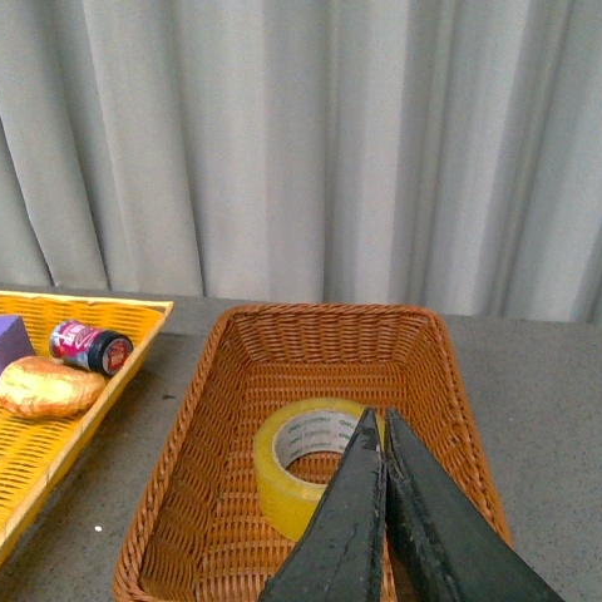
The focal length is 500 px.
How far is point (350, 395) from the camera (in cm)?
51.1
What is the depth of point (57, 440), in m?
0.459
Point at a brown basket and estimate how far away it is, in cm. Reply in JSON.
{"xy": [201, 542], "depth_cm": 36.2}
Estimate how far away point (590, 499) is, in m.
0.418
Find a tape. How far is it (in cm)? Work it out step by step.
Location: (306, 427)
Endpoints: (264, 514), (322, 397)
Apparent size = √((322 − 264)² + (514 − 397)²) = 131 px
Physical size ≈ 10.4 cm
Depth = focal length × physical size / apparent size = 500 × 10.4 / 131 = 39.7 cm
